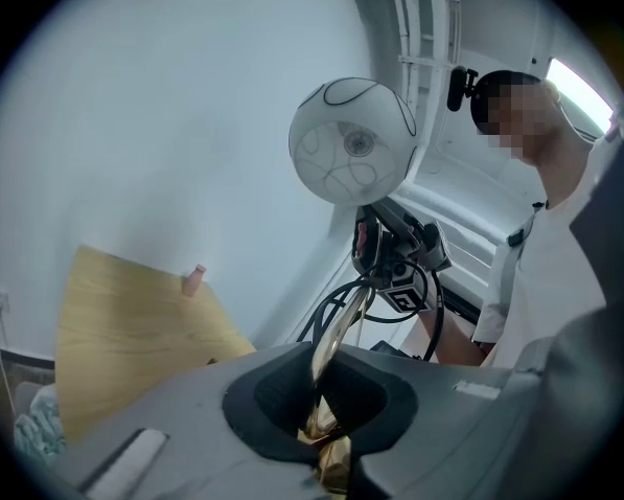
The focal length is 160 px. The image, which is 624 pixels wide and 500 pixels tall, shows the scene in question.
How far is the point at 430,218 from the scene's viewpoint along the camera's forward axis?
114.4 centimetres

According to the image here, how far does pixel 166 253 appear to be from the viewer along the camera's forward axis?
1.670 feet

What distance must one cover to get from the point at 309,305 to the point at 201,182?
1.141 m

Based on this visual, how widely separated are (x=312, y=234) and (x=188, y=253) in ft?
3.315

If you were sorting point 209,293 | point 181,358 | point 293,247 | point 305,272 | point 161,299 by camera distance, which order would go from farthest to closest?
point 305,272, point 293,247, point 209,293, point 161,299, point 181,358

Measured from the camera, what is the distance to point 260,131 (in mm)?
586

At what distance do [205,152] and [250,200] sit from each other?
31.4 centimetres

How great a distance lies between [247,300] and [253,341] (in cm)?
72.7

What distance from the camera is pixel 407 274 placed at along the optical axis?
186 mm

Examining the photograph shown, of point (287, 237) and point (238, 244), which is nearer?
point (238, 244)

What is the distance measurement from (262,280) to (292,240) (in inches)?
15.27

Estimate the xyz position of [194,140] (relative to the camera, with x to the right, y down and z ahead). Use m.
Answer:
(-0.403, -0.387, 0.409)

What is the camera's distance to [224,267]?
799 millimetres

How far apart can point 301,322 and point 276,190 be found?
1.036 m

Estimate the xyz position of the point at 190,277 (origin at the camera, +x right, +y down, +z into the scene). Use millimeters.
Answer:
(-494, 111, 540)

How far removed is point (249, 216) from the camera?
30.79 inches

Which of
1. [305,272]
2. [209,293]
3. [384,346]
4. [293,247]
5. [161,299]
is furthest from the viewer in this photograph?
[305,272]

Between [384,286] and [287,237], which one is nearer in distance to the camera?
[384,286]

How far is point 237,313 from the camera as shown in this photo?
1088mm

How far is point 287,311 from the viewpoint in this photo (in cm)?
151.8

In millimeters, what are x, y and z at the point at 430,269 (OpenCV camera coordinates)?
(171, 27, 199)

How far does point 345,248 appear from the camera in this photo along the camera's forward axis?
1.370 metres

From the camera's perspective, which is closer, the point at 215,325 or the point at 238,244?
the point at 215,325
